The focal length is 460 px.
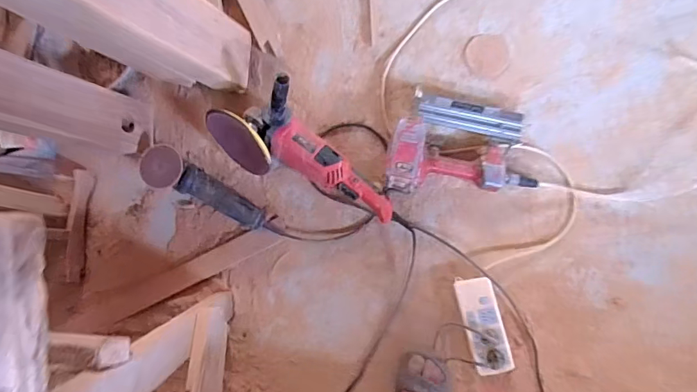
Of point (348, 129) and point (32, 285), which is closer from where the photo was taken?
point (32, 285)

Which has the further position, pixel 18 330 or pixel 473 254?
pixel 473 254

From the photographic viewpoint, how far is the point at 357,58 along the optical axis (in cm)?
107.7

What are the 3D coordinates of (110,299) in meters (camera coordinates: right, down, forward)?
(-0.560, 0.242, 1.048)

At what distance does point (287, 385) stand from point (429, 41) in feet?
2.745

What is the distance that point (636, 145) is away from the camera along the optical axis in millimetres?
1061

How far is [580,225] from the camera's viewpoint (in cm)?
104.0

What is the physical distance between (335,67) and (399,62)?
0.489ft

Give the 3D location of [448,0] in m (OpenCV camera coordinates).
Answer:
(0.228, -0.452, 1.075)

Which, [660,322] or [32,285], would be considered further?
[660,322]

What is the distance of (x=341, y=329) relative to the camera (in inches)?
41.19

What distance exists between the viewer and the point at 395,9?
1078 mm

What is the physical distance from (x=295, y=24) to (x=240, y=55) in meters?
0.154

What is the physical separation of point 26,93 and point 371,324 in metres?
0.839

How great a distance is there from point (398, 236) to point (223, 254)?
401 mm

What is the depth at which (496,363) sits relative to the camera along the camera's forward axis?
3.165 ft

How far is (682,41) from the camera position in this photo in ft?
3.441

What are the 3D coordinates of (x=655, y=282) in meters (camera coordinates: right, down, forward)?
(0.644, 0.181, 1.029)

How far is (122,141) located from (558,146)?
97.3 centimetres

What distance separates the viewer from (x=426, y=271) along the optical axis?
1.033 metres

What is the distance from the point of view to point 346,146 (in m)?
1.059
